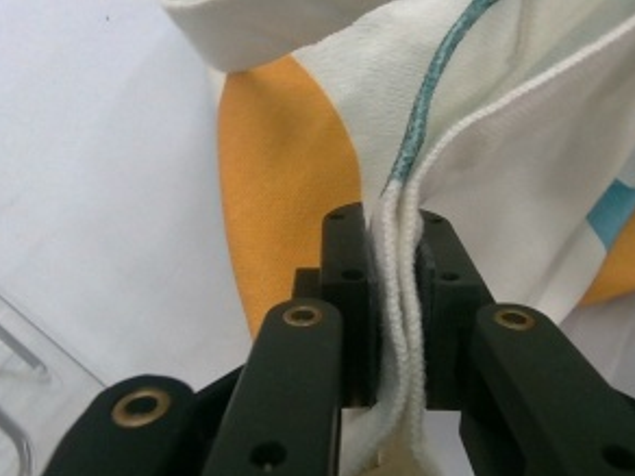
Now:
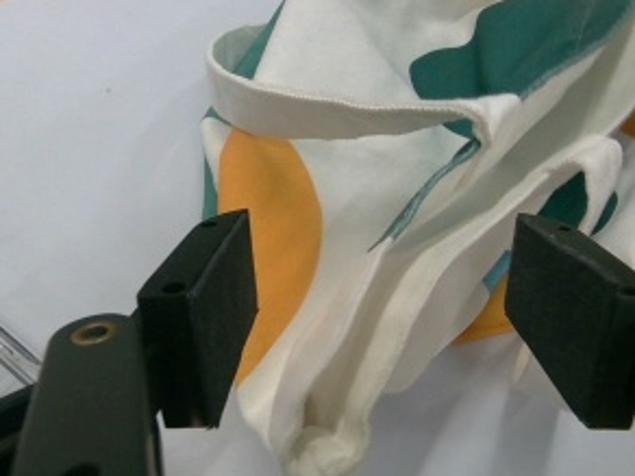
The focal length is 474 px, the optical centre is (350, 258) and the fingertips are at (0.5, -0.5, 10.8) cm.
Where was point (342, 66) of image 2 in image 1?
out of view
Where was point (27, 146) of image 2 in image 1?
[22, 93]
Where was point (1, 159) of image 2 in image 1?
out of view
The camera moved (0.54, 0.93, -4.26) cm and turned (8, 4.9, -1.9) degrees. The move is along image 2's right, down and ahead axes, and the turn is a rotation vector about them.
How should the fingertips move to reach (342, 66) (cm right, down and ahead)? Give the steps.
Same point in image 1: out of view, so can't triangulate
Depth: about 21.6 cm
Right of the camera = (x - centre x) * depth / focal length = (342 - 350) * 21.6 / 474 = -0.4 cm
Down from the camera = (y - centre y) * depth / focal length = (66 - 258) * 21.6 / 474 = -8.7 cm
Offset = (right, down, depth) - fingertips = (-0.4, -8.7, 21.6) - (0.5, -0.5, 10.8) = (-0.9, -8.2, 10.8) cm
Between the fingers? no
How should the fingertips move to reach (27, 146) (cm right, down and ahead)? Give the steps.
Same point in image 1: (22, 93)
Lens distortion: small
With the camera's turn undone = (22, 93) rotated by (-8, -4.9, 1.9) degrees = (-22, 145)
Disparity in x = -22 - 27 = -49 px
Pixels from centre = -22 - 350 = -372 px
Depth = (focal length * move right - pixels from centre * move ahead) / disparity = (474 * 0.54 - (-372) * (-4.26)) / (-49) = (255.96 - 1584.72) / (-49) = -1328.76 / (-49) = 27.1 cm
Right of the camera: about -18.7 cm
Down from the camera: about -6.5 cm
Offset = (right, down, depth) - fingertips = (-18.7, -6.5, 27.1) - (0.5, -0.5, 10.8) = (-19.2, -6.0, 16.3) cm
Between the fingers? no
